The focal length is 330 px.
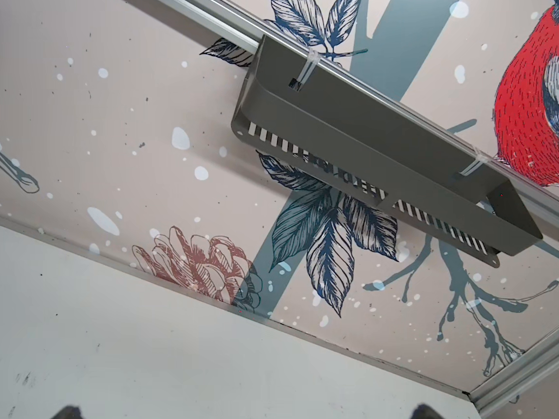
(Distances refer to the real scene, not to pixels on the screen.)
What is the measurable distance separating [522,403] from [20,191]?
109.4cm

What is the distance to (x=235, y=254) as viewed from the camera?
0.61 meters

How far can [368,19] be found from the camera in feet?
1.54

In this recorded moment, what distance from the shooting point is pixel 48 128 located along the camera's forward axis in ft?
1.57

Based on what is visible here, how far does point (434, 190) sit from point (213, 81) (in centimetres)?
32.1

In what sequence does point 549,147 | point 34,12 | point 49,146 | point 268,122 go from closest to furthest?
point 268,122
point 34,12
point 49,146
point 549,147

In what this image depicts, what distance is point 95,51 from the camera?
0.44m

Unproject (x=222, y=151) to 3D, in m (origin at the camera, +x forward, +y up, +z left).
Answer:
(0.528, 0.086, 0.095)

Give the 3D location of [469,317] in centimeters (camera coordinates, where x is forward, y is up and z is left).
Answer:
(72.9, -21.6, -39.4)

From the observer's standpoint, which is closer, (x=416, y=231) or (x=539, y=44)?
(x=539, y=44)

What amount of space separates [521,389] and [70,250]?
3.226 ft

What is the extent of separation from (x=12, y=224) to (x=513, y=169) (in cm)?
84.8

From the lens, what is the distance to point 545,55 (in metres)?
0.51

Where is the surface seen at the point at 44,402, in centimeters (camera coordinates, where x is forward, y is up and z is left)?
(34.2, -21.2, 27.6)

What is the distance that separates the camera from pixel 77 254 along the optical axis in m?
0.53

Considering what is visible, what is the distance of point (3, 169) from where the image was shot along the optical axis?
1.632ft

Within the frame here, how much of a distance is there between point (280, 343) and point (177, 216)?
11.68 inches

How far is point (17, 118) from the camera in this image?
467mm

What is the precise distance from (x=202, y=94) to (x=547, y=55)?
48.1cm

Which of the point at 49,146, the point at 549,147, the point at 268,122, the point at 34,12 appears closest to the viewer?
the point at 268,122

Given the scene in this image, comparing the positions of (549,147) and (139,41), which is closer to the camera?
(139,41)

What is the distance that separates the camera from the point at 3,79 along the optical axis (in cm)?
44.3

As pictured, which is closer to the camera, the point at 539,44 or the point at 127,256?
the point at 539,44
